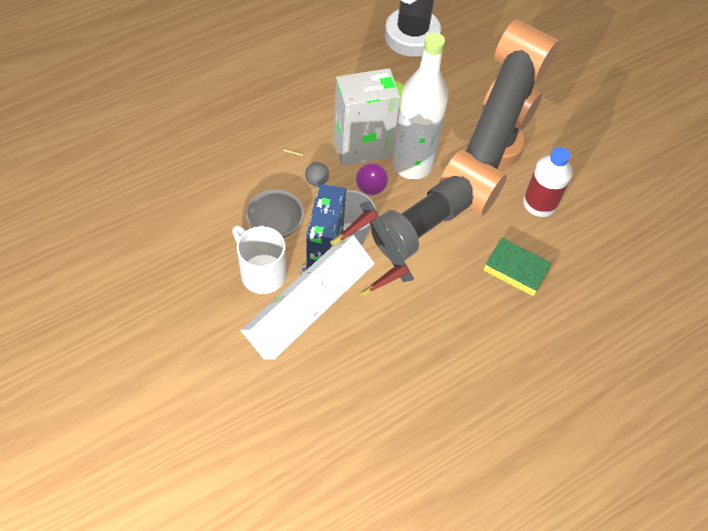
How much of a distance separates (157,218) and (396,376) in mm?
495

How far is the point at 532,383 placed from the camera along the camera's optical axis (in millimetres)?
1262

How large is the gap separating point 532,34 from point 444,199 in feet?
1.042

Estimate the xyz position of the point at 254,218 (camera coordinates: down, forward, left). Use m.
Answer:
(-0.081, 1.380, 0.170)

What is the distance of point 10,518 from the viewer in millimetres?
1120

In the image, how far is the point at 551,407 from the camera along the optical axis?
48.95 inches

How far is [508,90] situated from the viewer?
4.002 ft

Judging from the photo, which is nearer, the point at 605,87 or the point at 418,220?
the point at 418,220

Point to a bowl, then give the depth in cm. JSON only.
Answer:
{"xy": [276, 211], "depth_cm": 139.8}

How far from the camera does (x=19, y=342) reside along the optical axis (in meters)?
1.255

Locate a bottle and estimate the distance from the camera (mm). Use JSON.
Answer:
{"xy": [549, 183], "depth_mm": 1342}

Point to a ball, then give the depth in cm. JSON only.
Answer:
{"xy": [372, 179], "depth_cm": 138.5}

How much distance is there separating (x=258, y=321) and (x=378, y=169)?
0.482m

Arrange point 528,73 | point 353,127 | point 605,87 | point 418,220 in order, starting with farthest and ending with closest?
point 605,87, point 353,127, point 528,73, point 418,220

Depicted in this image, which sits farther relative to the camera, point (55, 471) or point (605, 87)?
point (605, 87)

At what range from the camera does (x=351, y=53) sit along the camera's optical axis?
5.258ft

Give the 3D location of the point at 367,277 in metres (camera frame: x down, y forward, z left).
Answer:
(0.019, 1.345, -0.023)

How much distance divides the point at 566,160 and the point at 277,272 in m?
0.505

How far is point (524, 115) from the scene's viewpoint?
1349 millimetres

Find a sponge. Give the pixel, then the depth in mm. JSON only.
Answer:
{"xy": [517, 267], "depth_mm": 1339}

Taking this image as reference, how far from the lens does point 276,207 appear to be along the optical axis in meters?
1.399
